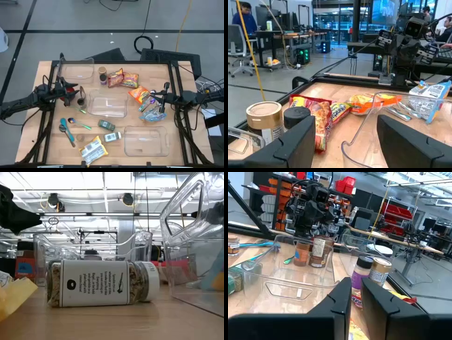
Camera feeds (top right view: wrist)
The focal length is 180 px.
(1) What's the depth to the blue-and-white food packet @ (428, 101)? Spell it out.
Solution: Fifty centimetres.
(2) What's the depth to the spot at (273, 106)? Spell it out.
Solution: Thirty centimetres.
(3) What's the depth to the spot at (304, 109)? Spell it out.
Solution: Twenty-eight centimetres.
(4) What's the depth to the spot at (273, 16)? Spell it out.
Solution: Four hundred twenty-three centimetres.
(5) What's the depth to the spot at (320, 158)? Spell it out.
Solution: Thirty-four centimetres.
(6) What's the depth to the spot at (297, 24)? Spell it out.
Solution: Five hundred fifteen centimetres.
